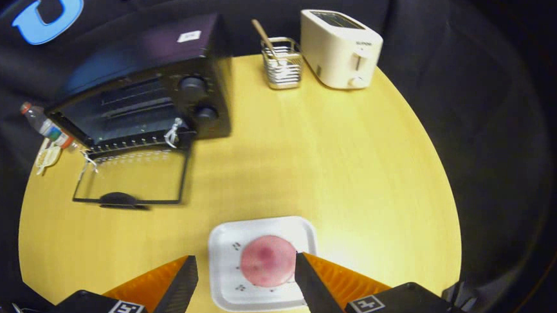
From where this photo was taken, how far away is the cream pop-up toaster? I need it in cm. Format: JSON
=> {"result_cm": 34.6}
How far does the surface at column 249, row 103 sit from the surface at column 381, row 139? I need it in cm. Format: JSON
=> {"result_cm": 29.9}
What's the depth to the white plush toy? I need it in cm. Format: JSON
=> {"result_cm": null}
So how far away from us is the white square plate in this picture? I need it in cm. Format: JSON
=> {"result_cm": 27.4}
